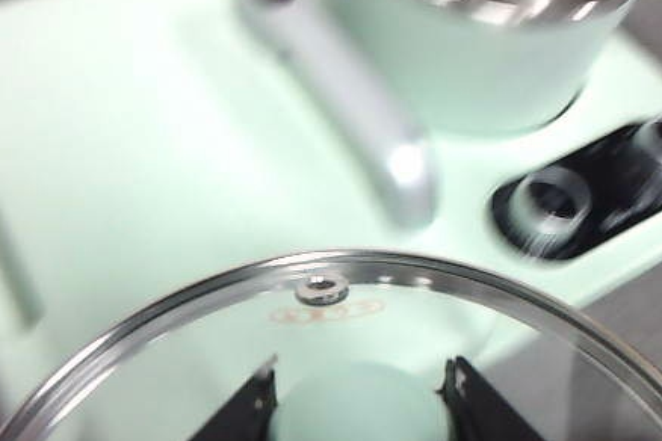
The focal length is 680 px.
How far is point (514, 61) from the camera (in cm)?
30.8
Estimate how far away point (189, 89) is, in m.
0.32
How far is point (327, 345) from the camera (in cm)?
22.7
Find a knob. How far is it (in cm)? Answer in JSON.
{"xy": [550, 204], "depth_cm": 31.8}
